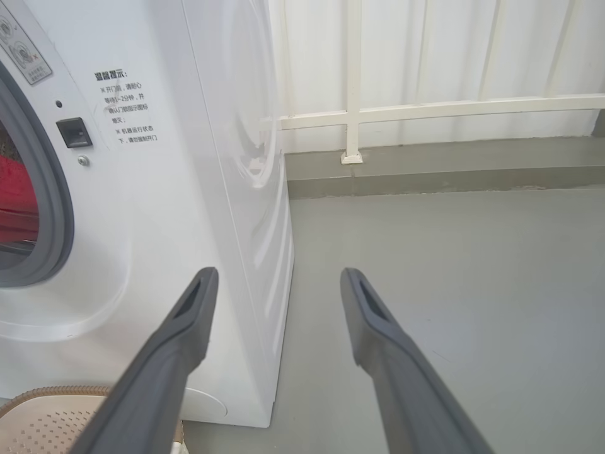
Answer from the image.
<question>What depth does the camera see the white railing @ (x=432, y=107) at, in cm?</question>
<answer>95.7</answer>
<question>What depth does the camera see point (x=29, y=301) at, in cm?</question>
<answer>33.0</answer>
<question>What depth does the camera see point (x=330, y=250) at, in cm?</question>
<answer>80.4</answer>
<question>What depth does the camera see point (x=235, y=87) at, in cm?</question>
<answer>29.8</answer>
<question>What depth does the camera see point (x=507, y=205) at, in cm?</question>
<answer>93.5</answer>
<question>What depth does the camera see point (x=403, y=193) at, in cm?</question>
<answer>102.2</answer>
